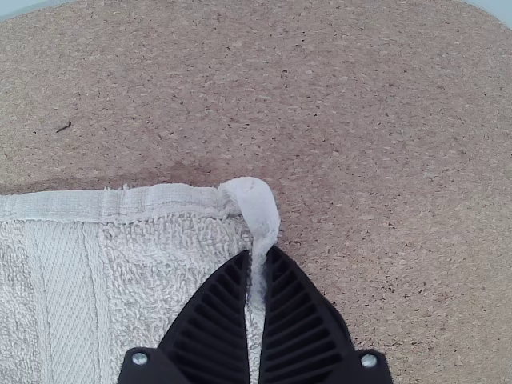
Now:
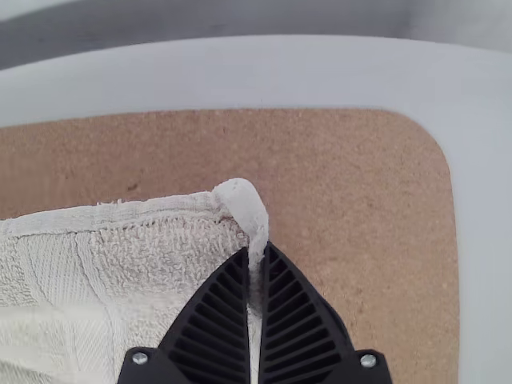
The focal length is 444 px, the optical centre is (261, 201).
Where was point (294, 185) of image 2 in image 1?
[343, 114]
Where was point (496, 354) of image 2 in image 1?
out of view
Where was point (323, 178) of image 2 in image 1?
[390, 105]
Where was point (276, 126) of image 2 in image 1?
[307, 16]
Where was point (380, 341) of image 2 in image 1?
[464, 364]
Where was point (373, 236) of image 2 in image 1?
[465, 204]
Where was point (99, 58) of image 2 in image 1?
out of view
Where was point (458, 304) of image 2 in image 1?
out of view
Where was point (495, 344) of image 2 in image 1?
out of view
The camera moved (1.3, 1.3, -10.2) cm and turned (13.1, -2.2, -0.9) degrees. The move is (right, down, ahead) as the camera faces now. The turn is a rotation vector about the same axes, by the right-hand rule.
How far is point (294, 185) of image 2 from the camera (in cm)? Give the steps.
Same point in image 1: (343, 114)
Lens distortion: small
Without the rotation = (343, 114) rotated by (-13.1, 2.2, 0.9) degrees = (360, 218)
Parallax in x = 360 - 294 = 66 px
Pixels from centre = 360 - 261 = 99 px
Depth = (focal length * move right - pixels from centre * move ahead) / parallax = (444 * 1.3 - 99 * (-10.2)) / 66 = (577.2 - (-1009.8)) / 66 = 1587 / 66 = 24.0 cm
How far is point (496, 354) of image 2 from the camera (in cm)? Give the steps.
Same point in image 1: out of view, so can't triangulate
Estimated depth ≈ 20.7 cm
